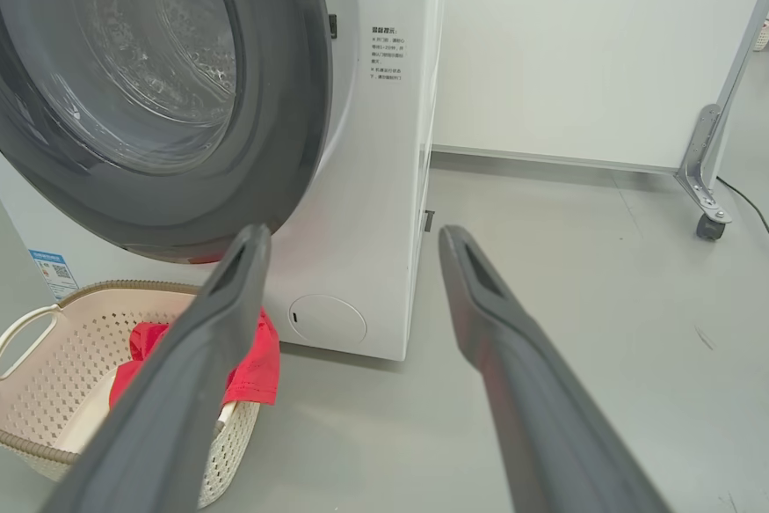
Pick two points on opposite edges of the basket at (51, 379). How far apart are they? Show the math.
Actual span ≈ 21.2 cm
Edges: (3, 446), (123, 281)
Apparent span = √((123 - 3)² + (446 - 281)²) = 204 px
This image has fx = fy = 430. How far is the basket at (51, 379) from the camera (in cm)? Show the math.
Distance from the camera = focal length · actual span / apparent span = 430 · 21.2 / 204 = 44.7 cm
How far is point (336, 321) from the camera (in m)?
0.55
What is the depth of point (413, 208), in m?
0.43
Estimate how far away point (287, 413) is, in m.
0.54
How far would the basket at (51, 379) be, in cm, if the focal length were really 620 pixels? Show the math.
Distance from the camera = focal length · actual span / apparent span = 620 · 21.2 / 204 = 64.4 cm
